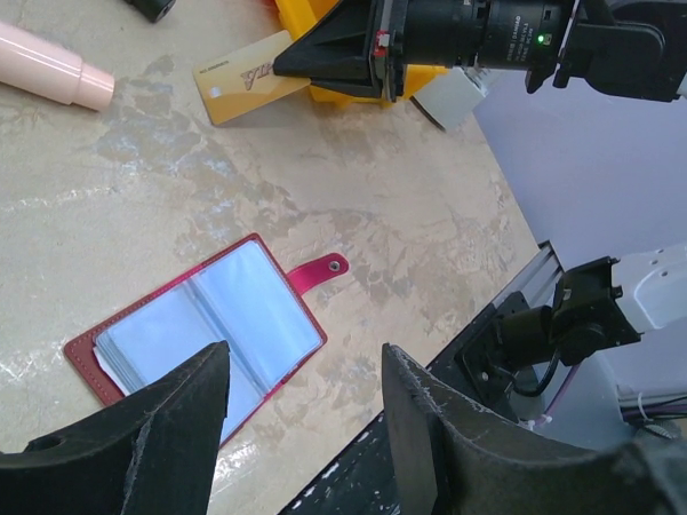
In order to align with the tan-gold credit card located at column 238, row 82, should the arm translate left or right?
Left
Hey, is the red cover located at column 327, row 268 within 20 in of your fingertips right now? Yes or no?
Yes
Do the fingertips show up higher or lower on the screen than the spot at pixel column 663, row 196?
Lower
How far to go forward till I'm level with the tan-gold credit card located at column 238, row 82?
10.7 in
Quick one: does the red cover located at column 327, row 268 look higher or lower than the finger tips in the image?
Higher
